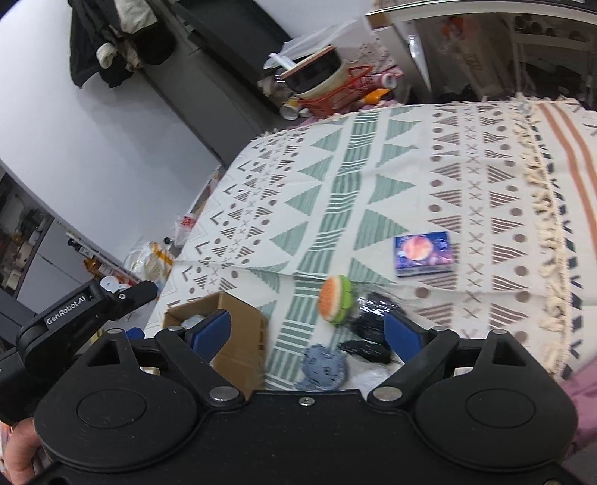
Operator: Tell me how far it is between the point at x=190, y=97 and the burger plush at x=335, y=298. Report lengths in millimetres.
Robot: roughly 1511 mm
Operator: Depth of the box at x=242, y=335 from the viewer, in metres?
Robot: Close to 0.347 m.
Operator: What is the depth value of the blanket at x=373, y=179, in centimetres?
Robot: The depth is 44.9 cm.
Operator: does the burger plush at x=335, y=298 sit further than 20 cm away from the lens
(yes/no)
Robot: yes
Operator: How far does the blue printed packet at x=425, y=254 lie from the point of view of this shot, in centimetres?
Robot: I'd say 31.0 cm.
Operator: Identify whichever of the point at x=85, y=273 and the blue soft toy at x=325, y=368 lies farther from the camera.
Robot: The point at x=85, y=273 is further away.
